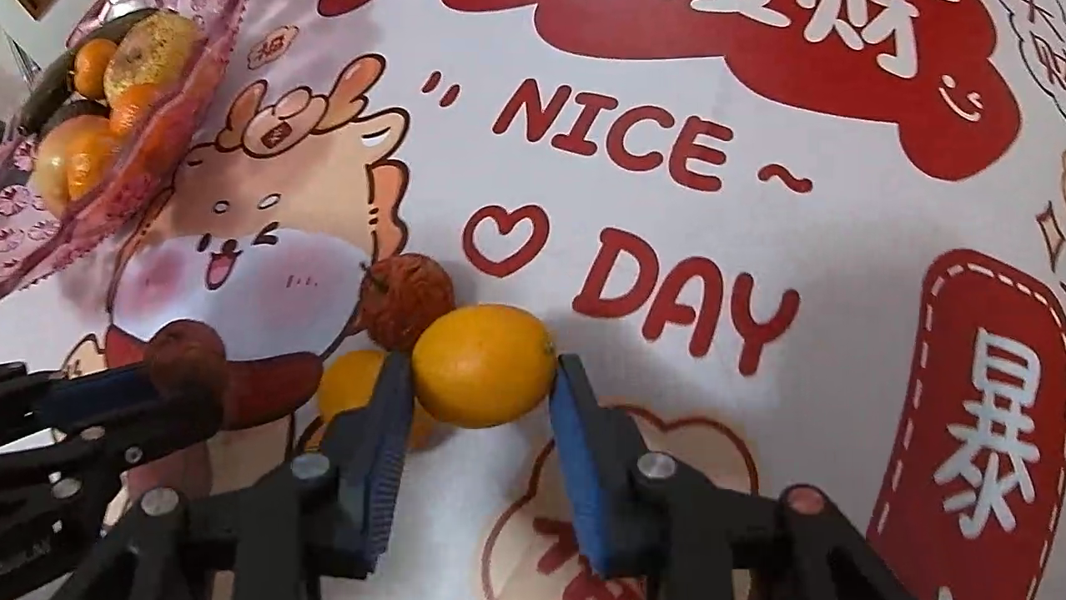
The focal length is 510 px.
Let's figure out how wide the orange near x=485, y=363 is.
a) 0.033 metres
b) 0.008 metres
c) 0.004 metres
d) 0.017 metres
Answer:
a
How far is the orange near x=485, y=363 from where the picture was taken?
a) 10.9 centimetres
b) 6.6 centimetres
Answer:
a
